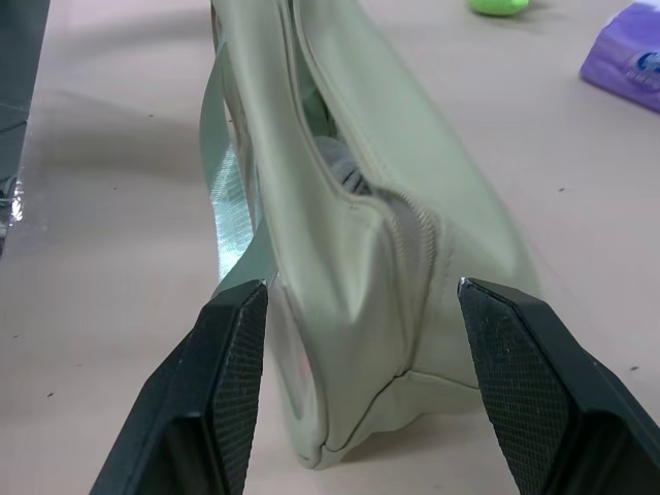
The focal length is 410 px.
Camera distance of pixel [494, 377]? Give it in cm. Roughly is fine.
8

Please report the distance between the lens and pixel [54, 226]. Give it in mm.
301

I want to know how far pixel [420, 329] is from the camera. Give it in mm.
113

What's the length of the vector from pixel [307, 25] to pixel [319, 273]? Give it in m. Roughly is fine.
0.11

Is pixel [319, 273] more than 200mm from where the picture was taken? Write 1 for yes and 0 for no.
0

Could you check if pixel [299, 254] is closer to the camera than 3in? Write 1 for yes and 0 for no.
0

